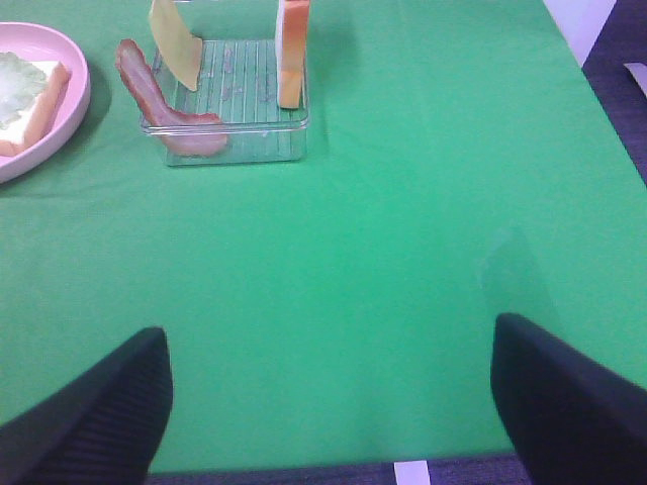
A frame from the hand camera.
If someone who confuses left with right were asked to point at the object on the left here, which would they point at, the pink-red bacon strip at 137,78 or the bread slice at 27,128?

The pink-red bacon strip.

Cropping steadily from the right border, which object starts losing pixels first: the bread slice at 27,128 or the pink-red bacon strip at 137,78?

The pink-red bacon strip.

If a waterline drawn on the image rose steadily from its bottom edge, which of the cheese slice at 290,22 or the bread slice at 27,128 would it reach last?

The cheese slice.

